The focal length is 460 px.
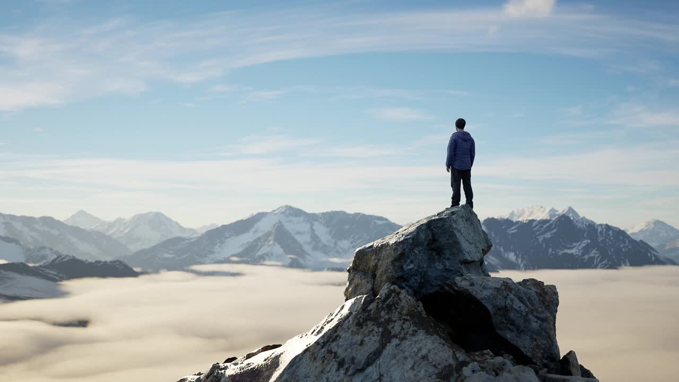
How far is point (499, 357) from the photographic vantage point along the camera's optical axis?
704 inches

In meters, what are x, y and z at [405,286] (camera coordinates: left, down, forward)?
(-3.18, 4.65, 22.55)

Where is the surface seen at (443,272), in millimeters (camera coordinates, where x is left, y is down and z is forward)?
(-5187, 4078, 23094)

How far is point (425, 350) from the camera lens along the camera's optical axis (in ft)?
59.5

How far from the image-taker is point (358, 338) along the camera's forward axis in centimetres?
1966

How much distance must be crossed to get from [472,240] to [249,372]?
1348 centimetres

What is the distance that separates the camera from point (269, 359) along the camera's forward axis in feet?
73.3

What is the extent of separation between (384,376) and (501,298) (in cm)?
688

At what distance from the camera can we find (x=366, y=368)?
61.1ft

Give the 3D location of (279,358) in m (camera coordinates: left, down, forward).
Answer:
(2.82, 7.86, 21.72)

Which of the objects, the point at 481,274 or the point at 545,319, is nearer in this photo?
the point at 545,319

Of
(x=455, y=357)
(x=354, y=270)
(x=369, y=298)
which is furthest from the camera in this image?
(x=354, y=270)

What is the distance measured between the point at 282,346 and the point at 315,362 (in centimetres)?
430

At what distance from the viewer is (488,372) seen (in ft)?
56.4

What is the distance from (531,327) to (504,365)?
4477mm

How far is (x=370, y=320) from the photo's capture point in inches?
787

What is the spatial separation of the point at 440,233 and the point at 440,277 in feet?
7.52

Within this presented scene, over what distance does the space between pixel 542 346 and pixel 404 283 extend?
671cm

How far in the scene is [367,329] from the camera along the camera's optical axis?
64.8 ft

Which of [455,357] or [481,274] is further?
[481,274]

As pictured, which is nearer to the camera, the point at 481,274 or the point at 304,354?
the point at 304,354

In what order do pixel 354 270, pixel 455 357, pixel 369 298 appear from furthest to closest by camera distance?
pixel 354 270
pixel 369 298
pixel 455 357

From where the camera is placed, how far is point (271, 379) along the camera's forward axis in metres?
20.4
